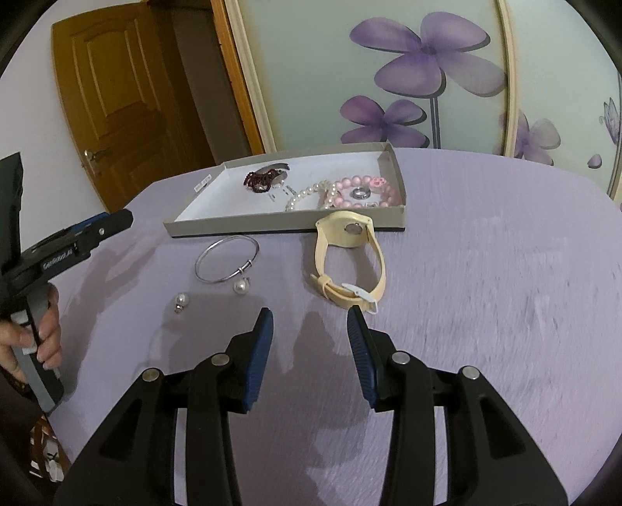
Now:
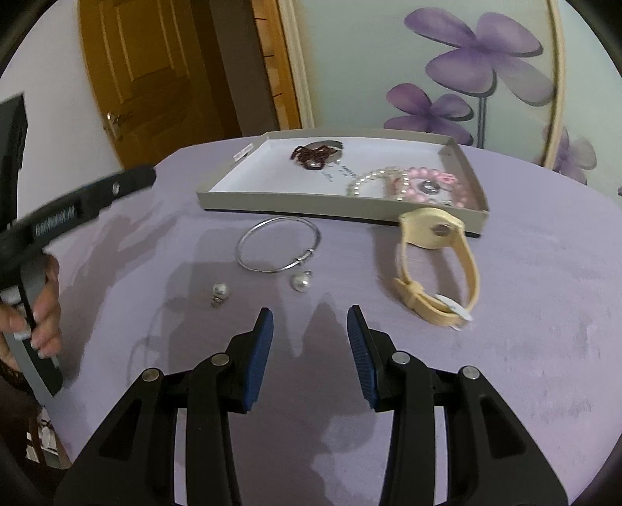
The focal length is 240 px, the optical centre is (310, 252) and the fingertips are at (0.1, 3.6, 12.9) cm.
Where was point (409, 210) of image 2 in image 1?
[324, 216]
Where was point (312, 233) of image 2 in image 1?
[253, 247]
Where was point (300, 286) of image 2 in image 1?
[238, 289]
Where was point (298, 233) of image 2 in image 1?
[242, 248]
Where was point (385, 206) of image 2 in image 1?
[313, 216]
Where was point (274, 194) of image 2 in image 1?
[225, 217]
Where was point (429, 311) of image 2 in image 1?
[338, 298]
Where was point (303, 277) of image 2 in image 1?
[242, 282]
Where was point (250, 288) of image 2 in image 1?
[203, 296]
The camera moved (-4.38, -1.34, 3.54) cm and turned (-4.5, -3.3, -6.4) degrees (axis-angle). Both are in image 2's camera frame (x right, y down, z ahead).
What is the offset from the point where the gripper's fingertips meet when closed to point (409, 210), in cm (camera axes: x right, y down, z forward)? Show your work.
In image 1: (324, 216)
Lens distortion: too large to triangulate
Estimated depth: about 17.9 cm
Right of the camera: about 8.0 cm
Down from the camera: about -3.4 cm
From the fingertips = (right, down, depth) - fingertips = (8.0, -3.4, 17.9) - (0.1, 3.6, 12.9) = (7.9, -7.0, 5.0) cm
Would closing now pinch that exact spot? no
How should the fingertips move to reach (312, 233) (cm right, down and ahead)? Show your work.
In image 1: (253, 247)
Lens distortion: small
Corrected for the turn = (253, 247) rotated by (4.5, 3.3, 6.4) degrees = (269, 223)
Shift in x = 269 - 312 = -43 px
Pixels from centre = 269 - 310 = -41 px
Depth = (focal length * move right - pixels from centre * move ahead) / shift = (240 * (-4.38) - (-41) * 3.54) / (-43) = (-1051.2 - (-145.14)) / (-43) = -906.06 / (-43) = 21.1 cm
Right of the camera = (x - centre x) * depth / focal length = (312 - 310) * 21.1 / 240 = 0.2 cm
Down from the camera = (y - centre y) * depth / focal length = (233 - 252) * 21.1 / 240 = -1.7 cm
From the fingertips = (right, down, depth) - fingertips = (0.2, -1.7, 21.1) - (0.1, 3.6, 12.9) = (0.1, -5.3, 8.2) cm
Would closing now pinch that exact spot? no
